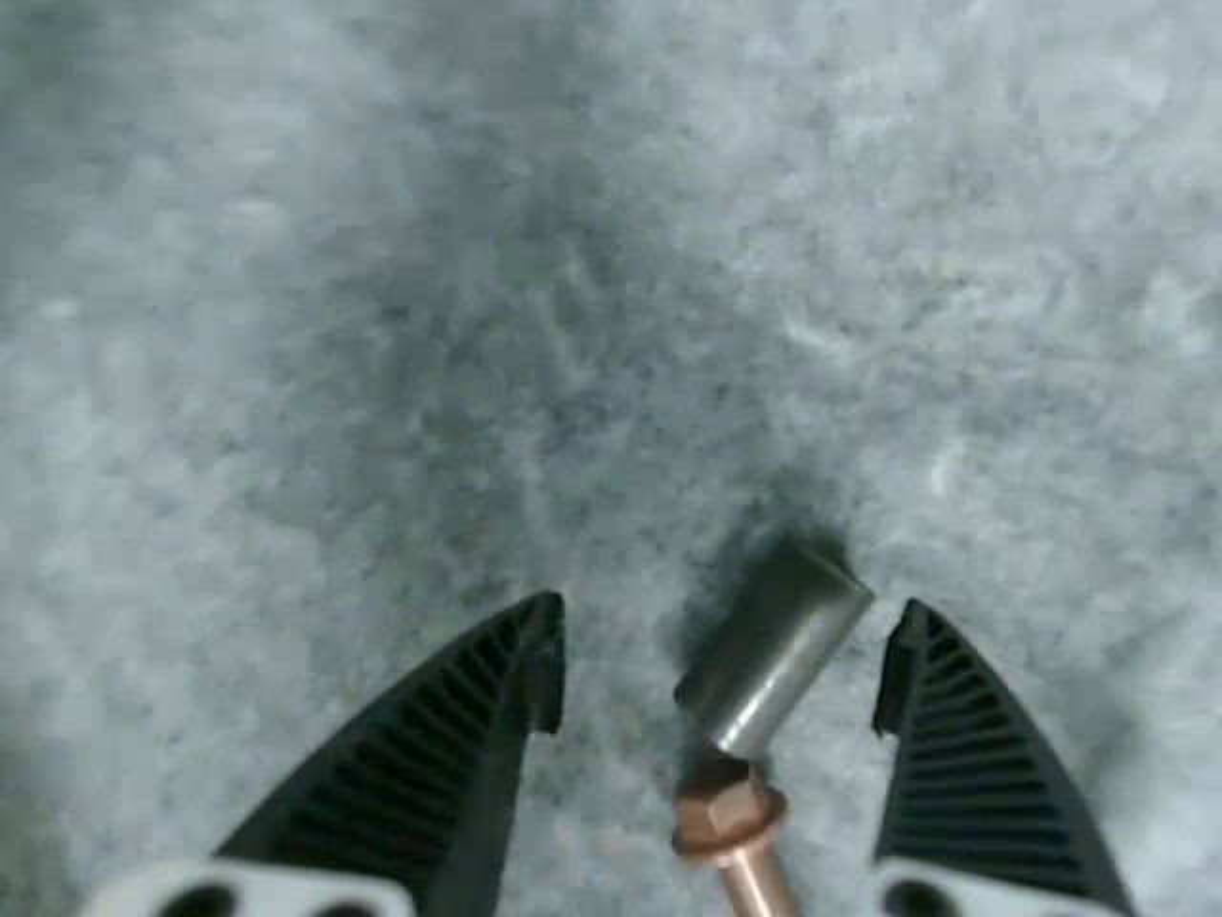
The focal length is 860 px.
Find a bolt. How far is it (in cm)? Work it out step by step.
Location: (732, 816)
Edge pixels: (675, 849), (774, 838)
Size in the image = √((774 − 675)² + (849 − 838)²) = 100 px
Physical size ≈ 1.7 cm
Distance from the camera = focal length × physical size ÷ size in the image = 860 × 1.7 ÷ 100 = 14.6 cm
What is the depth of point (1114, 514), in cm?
14.4
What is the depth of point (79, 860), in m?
0.171
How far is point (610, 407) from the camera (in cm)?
15.8
